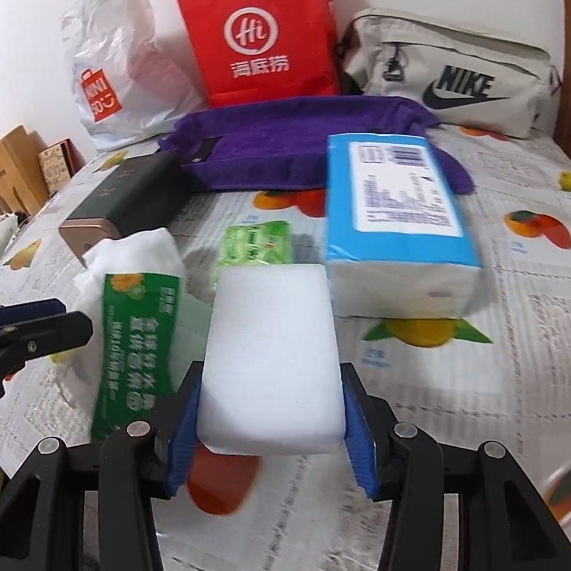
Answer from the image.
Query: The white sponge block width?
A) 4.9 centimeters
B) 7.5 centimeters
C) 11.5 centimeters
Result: A)
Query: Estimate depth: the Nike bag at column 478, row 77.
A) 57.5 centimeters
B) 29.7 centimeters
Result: B)
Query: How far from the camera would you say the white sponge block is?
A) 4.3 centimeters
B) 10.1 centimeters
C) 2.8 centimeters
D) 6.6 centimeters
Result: B)
